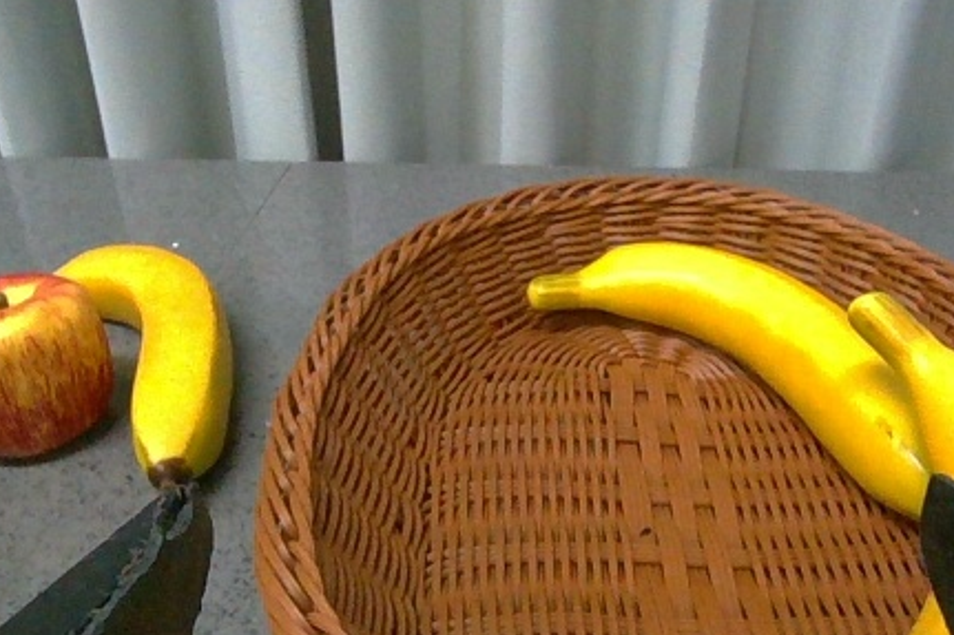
1. Which image half, right or left, should the arm drop a lid in so it is on the other side from the apple?
Right.
2. If arms enter from the left and right edges of the photo and the nearer arm always does the grasp, should the right arm take the apple?
No.
